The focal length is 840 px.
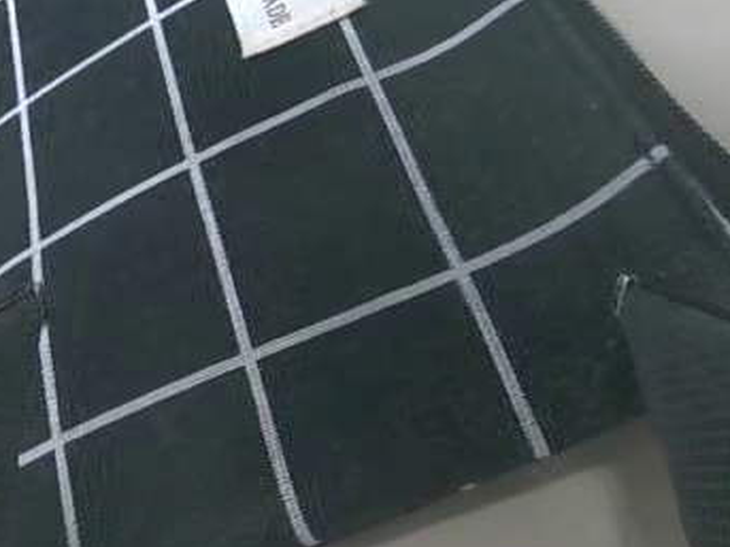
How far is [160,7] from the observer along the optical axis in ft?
0.55

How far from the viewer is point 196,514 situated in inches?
4.56

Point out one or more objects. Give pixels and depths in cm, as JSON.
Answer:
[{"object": "grid pouch", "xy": [281, 224], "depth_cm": 13.3}]

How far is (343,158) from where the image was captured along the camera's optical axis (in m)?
0.14

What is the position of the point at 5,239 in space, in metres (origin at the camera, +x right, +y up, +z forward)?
(-0.069, 0.007, 0.154)

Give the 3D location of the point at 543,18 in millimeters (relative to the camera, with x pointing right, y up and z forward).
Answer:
(27, 40, 135)

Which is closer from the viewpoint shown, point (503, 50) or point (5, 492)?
point (5, 492)

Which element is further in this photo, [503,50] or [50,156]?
[50,156]

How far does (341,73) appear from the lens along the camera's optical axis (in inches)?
5.65

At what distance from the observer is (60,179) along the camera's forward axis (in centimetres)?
15.5

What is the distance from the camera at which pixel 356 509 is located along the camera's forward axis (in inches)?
4.36

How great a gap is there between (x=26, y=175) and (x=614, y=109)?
0.11 metres

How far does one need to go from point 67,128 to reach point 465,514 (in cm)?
10.5

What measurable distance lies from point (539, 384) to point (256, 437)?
0.04 meters

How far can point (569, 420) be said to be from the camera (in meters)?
0.11

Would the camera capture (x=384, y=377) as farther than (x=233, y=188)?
No

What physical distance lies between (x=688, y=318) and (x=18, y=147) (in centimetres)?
13.0

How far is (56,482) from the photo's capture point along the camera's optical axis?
0.403 feet
